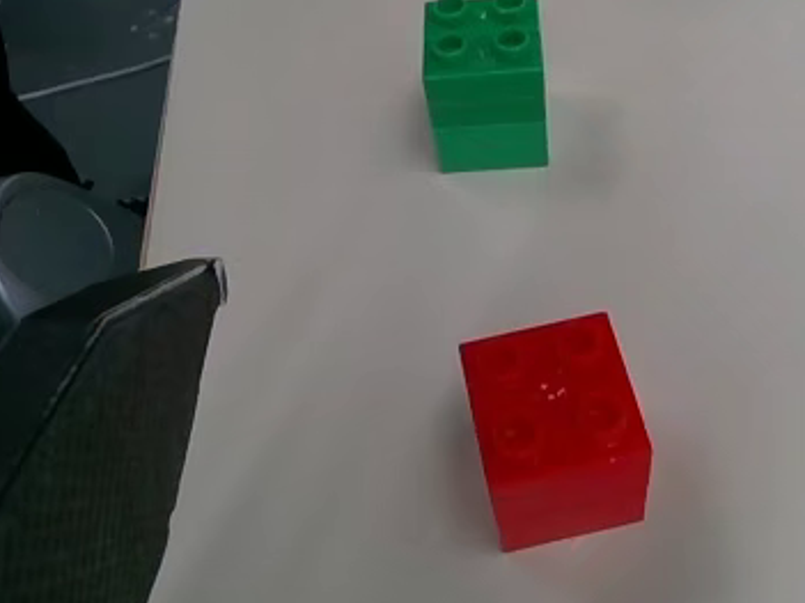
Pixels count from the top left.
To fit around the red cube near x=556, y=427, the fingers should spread 2.8 cm.
